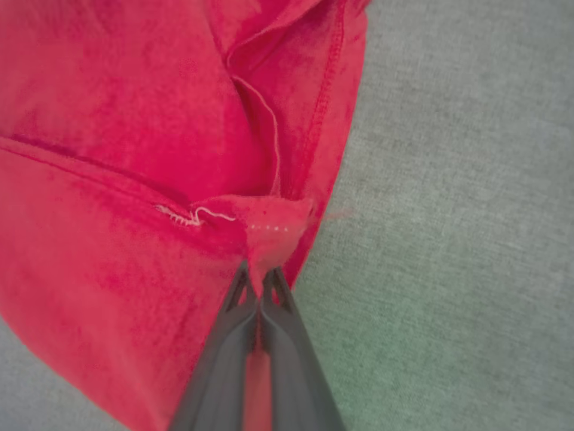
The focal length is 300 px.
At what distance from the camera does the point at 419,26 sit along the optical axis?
139mm

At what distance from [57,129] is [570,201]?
237 millimetres

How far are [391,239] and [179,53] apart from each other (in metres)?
0.126

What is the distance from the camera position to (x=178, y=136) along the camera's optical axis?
13.0 centimetres

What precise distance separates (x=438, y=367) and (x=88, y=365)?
15.2cm

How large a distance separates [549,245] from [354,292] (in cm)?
7.8

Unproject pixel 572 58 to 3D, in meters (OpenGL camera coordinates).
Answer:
(0.126, 0.069, -0.136)

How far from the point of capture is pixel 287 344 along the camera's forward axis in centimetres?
6.7

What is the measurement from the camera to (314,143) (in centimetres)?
12.4

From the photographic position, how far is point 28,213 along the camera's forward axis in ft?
0.436

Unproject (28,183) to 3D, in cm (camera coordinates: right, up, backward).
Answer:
(-13.1, 1.6, -13.4)

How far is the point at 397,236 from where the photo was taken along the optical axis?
0.127 metres

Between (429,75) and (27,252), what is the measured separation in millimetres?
208

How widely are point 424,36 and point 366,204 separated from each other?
0.269 feet

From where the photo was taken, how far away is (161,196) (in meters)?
0.126

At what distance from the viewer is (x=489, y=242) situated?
0.412ft

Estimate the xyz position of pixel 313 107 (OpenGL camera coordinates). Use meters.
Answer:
(0.011, 0.045, -0.125)

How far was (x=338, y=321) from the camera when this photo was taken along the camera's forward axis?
0.413ft
